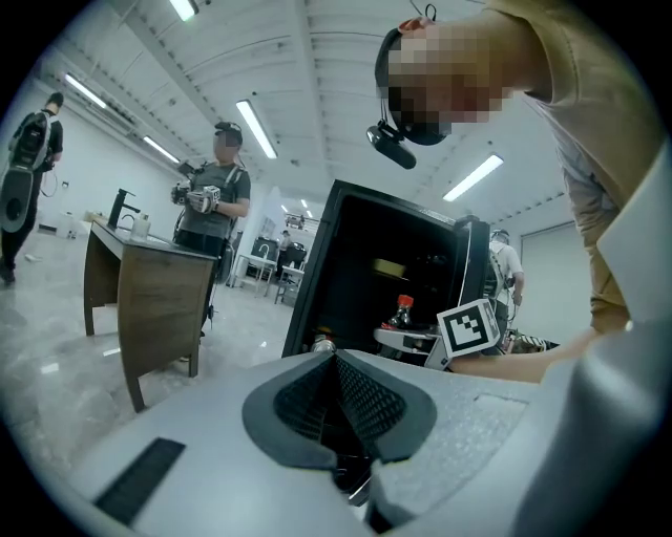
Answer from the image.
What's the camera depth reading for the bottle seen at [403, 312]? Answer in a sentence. The estimated depth of the bottle seen at [403, 312] from the camera is 0.29 m.
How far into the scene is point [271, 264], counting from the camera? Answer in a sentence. By my estimate, point [271, 264] is 3.47 m from the camera.
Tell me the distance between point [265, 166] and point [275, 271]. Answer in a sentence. The distance separating point [265, 166] and point [275, 271] is roughly 2.62 m.
